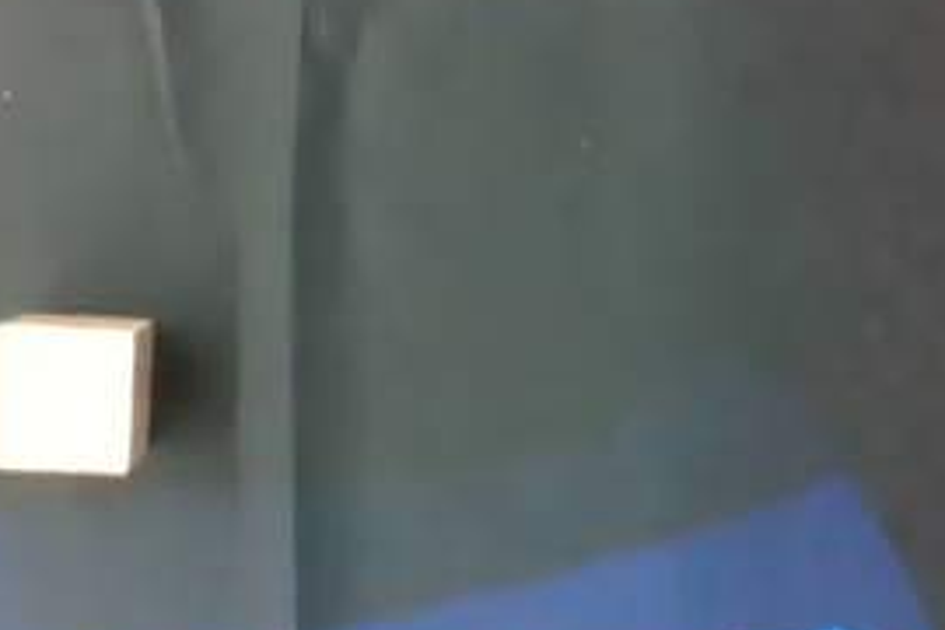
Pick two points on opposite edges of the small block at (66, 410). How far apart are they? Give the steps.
Real size: about 3.2 cm
Opposite edges: (63, 474), (72, 317)
Apparent size = sqrt((72 - 63)^2 + (474 - 317)^2) = 157 px
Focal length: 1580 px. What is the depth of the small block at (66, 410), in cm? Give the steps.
Distance = focal length * real size / apparent size = 1580 * 3.2 / 157 = 32.2 cm
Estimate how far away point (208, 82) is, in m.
0.348
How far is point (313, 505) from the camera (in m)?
0.354
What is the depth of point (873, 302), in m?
0.348
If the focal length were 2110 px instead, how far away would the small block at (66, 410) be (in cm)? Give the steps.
Distance = focal length * real size / apparent size = 2110 * 3.2 / 157 = 43.0 cm
